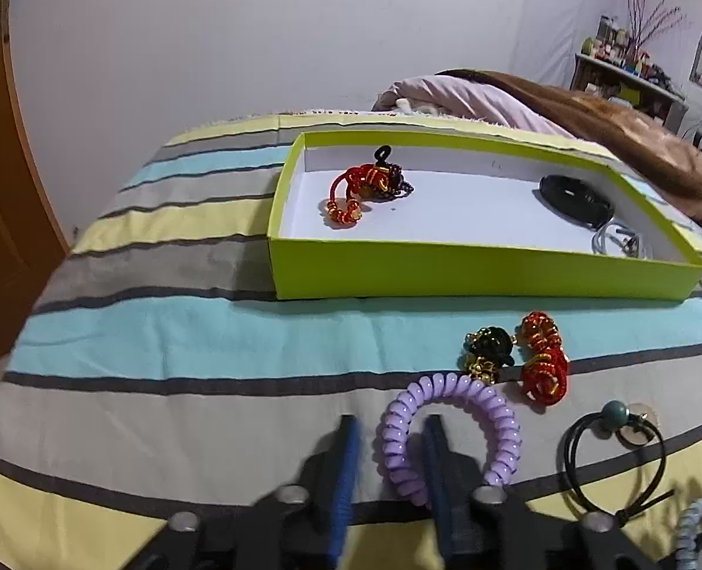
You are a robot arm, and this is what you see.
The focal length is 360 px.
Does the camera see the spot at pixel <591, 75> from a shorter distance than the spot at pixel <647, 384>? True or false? false
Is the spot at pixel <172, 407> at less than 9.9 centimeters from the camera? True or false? false
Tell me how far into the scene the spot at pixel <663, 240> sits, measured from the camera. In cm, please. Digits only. 20.0
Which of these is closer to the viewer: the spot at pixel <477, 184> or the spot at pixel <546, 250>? spot at pixel <546, 250>
